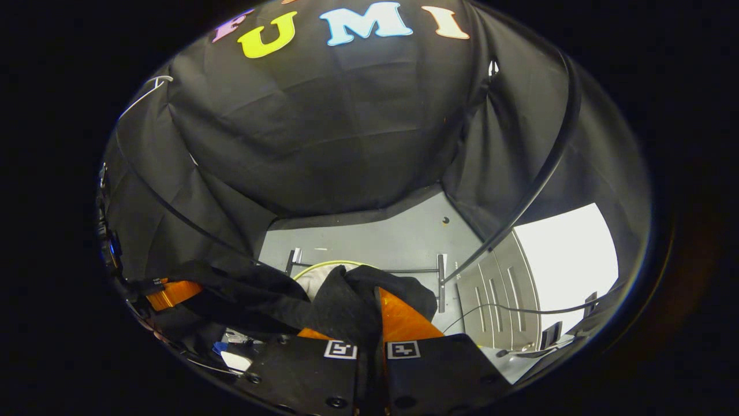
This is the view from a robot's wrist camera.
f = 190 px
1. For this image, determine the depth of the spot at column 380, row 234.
The camera is 0.923 m from the spot at column 380, row 234.
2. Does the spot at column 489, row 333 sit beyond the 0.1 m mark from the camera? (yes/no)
Yes
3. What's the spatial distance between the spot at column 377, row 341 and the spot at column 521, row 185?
Around 0.871 m.
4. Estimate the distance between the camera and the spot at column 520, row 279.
Somewhere near 0.262 m.
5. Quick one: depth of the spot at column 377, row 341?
0.074 m or so.
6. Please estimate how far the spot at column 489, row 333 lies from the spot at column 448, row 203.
Looks like 0.796 m.
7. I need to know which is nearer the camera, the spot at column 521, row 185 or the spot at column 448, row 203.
the spot at column 521, row 185
